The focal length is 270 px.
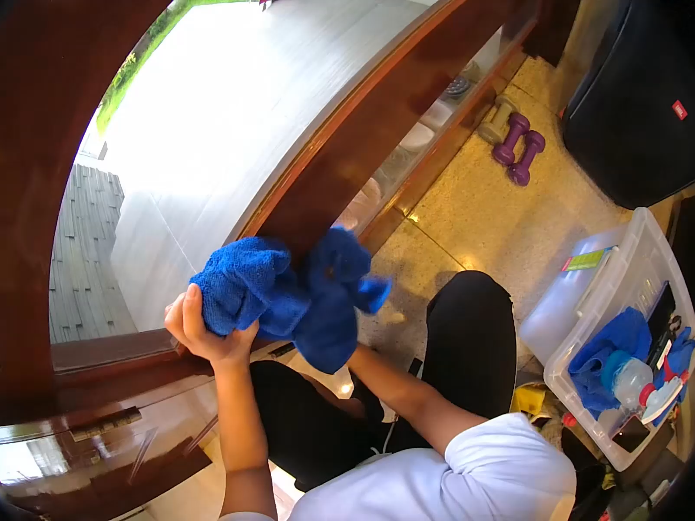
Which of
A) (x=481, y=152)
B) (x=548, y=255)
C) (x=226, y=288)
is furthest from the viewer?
(x=481, y=152)

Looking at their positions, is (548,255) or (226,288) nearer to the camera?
(226,288)

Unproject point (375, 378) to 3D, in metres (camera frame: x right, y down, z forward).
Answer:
(0.044, 0.179, 0.376)

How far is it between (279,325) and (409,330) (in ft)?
1.598

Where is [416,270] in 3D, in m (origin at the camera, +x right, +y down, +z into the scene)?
(0.181, 0.027, 0.685)

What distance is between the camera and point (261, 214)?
240 millimetres

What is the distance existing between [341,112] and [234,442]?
407 millimetres

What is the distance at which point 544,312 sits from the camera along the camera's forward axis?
0.497 meters

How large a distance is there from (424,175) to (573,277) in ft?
1.562

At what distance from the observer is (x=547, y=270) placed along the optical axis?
57.2cm

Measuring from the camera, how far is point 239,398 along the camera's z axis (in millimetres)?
274

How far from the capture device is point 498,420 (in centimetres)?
21.9

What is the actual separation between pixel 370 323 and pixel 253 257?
56.1 cm

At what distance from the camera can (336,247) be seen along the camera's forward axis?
0.372 m

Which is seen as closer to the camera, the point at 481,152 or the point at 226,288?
the point at 226,288

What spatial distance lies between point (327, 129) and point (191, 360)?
1.043 ft

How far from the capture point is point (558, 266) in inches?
22.14

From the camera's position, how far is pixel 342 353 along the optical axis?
1.389 ft

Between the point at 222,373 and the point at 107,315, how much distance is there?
1.578 m

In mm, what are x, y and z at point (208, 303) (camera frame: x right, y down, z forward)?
(-111, 35, 192)

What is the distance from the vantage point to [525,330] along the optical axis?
0.551 meters

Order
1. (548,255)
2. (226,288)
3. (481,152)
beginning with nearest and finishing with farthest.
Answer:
(226,288) < (548,255) < (481,152)
